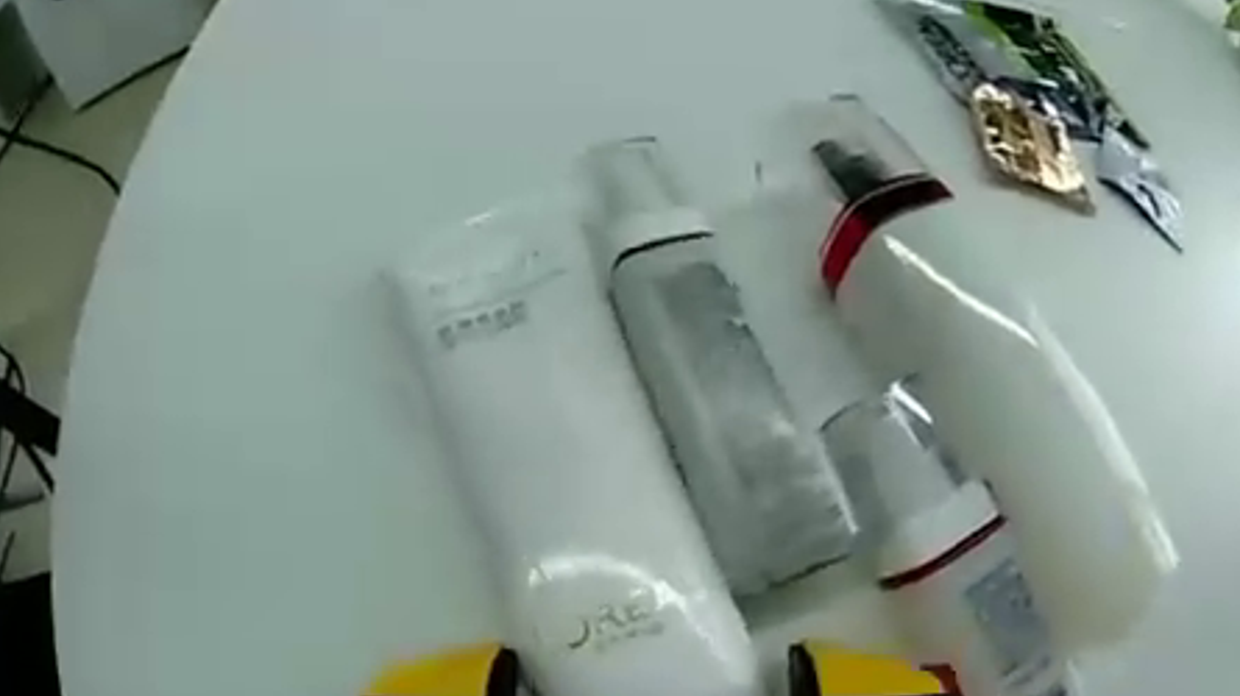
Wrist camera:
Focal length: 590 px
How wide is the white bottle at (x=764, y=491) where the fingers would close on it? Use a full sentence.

Edge to edge, the white bottle at (x=764, y=491) spans 1.0 inches.

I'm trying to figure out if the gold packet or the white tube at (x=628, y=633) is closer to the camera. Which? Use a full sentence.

When the gold packet and the white tube at (x=628, y=633) are compared by distance to the camera, the closer is the white tube.

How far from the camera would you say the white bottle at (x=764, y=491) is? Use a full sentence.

Relative to the camera, the white bottle at (x=764, y=491) sits at a depth of 4.5 inches.

